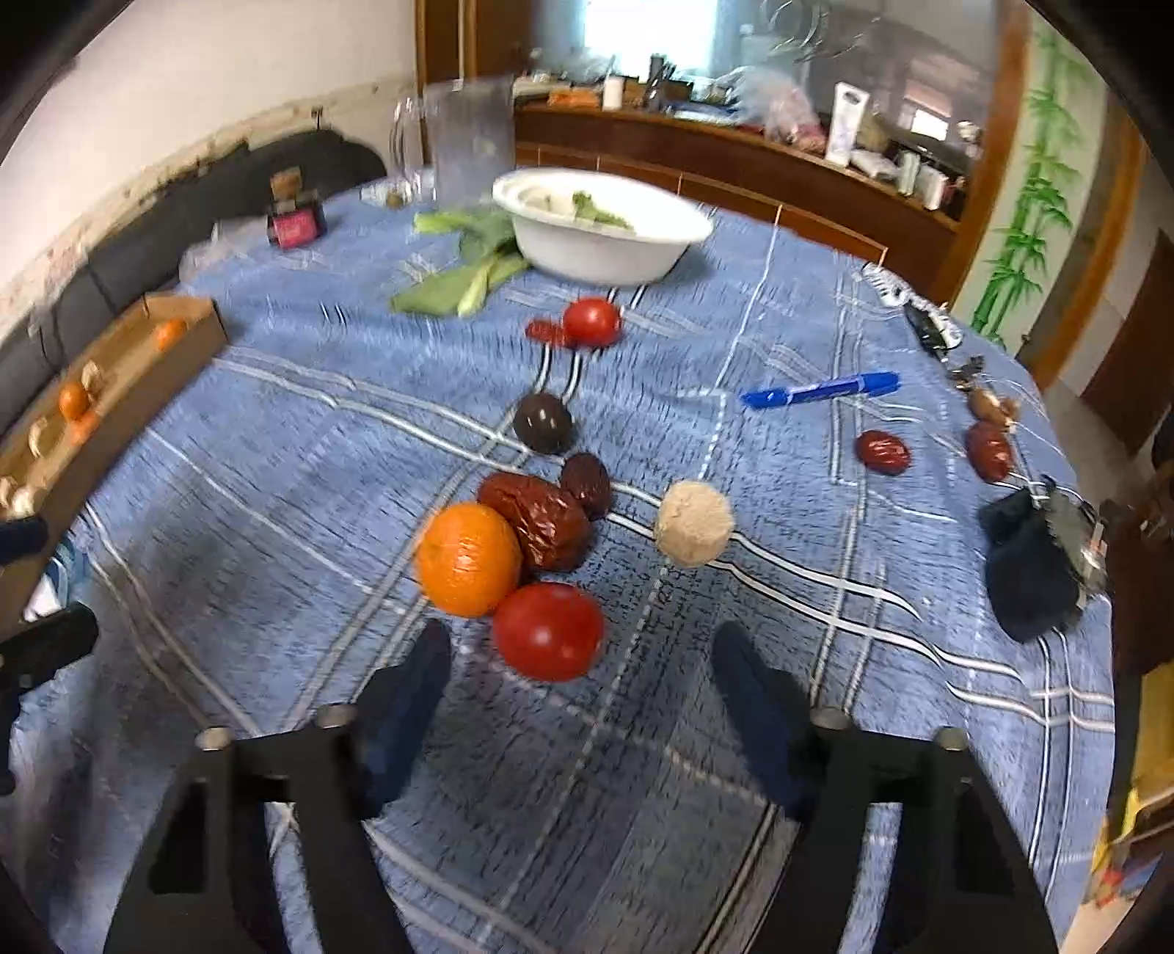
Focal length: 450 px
Ranking the objects by how close they appear to the image's bottom edge, closest first, does the dark plum rank above the red tomato at (547, 632)?
No.
If a waterline drawn on the image rose steadily from its bottom edge, which of the red tomato at (547, 632) or the dark plum would it reach last?
The dark plum.
With two side-by-side cameras at this spot, which would have the smaller pixel offset between views: the red tomato at (547, 632) or the dark plum?
The dark plum.
